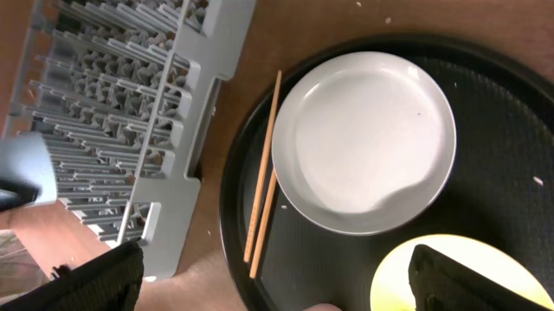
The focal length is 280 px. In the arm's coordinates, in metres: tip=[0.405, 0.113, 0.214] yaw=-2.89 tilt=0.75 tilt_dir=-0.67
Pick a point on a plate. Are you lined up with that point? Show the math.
Plate: at (364, 149)
Going straight down, the gripper lands at: (380, 216)
Error right in the image ≈ -0.015 m
Error up in the image ≈ 0.068 m
Image right, in the arm's axes = (cos(yaw), sin(yaw)) = (cos(-2.89), sin(-2.89)) = (-0.969, -0.249)
Image up, in the arm's axes = (-sin(yaw), cos(yaw)) = (0.249, -0.969)
Move = error right × image right + error up × image up = -0.015 × (-0.969, -0.249) + 0.068 × (0.249, -0.969) = (0.031, -0.062) m
Target = tip + move = (0.405, 0.113) + (0.031, -0.062) = (0.436, 0.051) m
Distance to move = √(0.031² + (-0.062)²) = 0.069 m
Lined up (within 0.02 m)? 0.069 ≥ 0.02, so no
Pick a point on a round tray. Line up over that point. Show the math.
Round tray: at (491, 207)
Going straight down, the gripper lands at: (380, 216)
Error right in the image ≈ 0.089 m
Error up in the image ≈ 0.010 m
Image right, in the arm's axes = (cos(yaw), sin(yaw)) = (cos(-2.89), sin(-2.89)) = (-0.969, -0.249)
Image up, in the arm's axes = (-sin(yaw), cos(yaw)) = (0.249, -0.969)
Move = error right × image right + error up × image up = 0.089 × (-0.969, -0.249) + 0.010 × (0.249, -0.969) = (-0.084, -0.032) m
Target = tip + move = (0.405, 0.113) + (-0.084, -0.032) = (0.321, 0.081) m
Distance to move = √((-0.084)² + (-0.032)²) = 0.090 m
Lined up to begin with (within 0.02 m)? 0.090 ≥ 0.02, so no
